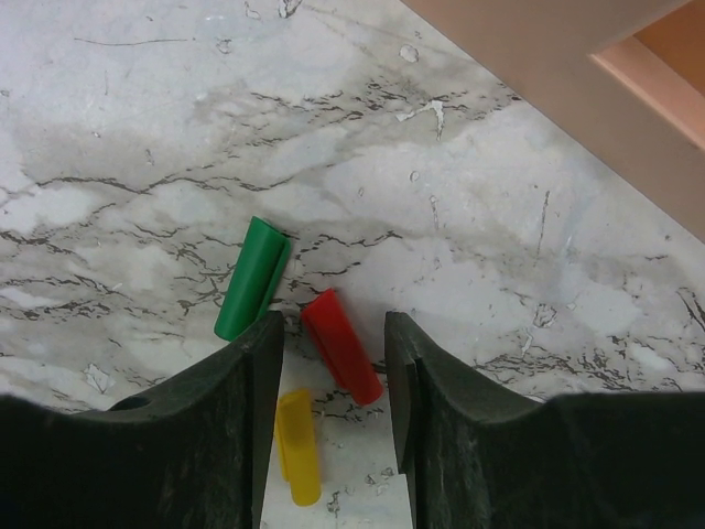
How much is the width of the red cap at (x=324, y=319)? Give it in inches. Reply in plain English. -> The estimated width of the red cap at (x=324, y=319) is 0.6 in.
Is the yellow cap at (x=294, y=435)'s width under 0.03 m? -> yes
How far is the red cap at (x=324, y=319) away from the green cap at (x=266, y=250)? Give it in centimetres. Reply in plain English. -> A straight line from the red cap at (x=324, y=319) to the green cap at (x=266, y=250) would be 2.9 cm long.
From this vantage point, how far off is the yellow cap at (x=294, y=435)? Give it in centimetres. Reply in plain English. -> The yellow cap at (x=294, y=435) sits 15.0 cm from the camera.
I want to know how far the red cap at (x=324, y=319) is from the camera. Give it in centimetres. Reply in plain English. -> Looking through the camera, the red cap at (x=324, y=319) is about 14.3 cm away.
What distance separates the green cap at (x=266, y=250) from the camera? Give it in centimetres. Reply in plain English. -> The green cap at (x=266, y=250) is at a depth of 14.0 cm.
